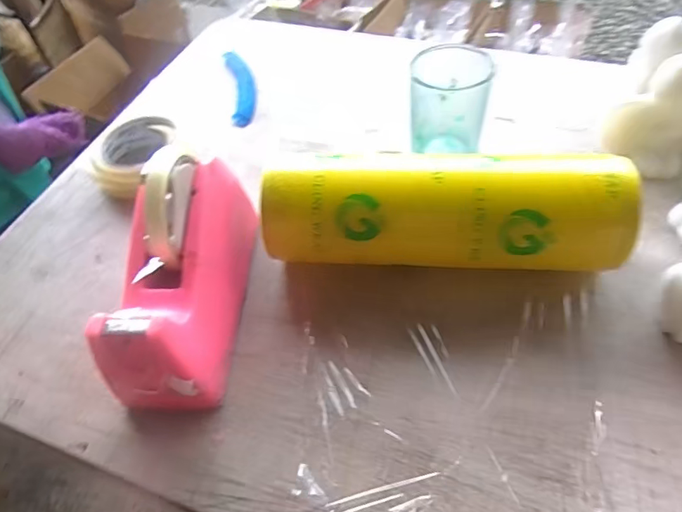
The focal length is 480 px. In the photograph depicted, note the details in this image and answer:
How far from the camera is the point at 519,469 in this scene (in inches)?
12.17

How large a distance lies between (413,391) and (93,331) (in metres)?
0.214

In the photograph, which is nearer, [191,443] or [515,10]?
[191,443]

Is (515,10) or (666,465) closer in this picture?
(666,465)

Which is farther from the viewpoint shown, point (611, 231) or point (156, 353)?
point (611, 231)

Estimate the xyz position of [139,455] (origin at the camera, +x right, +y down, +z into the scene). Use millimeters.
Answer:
(-140, 139, 335)

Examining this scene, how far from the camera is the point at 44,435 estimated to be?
352 millimetres

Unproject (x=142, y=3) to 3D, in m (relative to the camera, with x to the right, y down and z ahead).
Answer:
(-0.676, -0.859, 1.643)

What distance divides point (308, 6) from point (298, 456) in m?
1.554

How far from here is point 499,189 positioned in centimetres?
34.1

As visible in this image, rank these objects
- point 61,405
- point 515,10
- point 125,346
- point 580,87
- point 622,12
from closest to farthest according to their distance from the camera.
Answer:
point 125,346
point 61,405
point 580,87
point 515,10
point 622,12

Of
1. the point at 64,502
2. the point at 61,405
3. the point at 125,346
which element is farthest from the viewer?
the point at 64,502

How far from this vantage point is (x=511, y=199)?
0.340 metres

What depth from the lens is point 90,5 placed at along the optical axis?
1753 millimetres

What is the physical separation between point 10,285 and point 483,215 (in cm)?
40.5

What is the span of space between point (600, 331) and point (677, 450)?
0.281ft

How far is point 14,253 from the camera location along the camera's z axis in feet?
1.477

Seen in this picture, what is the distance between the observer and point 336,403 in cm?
34.3

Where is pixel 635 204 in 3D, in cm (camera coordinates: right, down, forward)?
(19.9, -3.5, 32.7)

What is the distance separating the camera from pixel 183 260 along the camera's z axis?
346 mm

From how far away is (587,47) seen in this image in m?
1.353

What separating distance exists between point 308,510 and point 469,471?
10.6 centimetres

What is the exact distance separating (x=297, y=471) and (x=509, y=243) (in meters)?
0.213
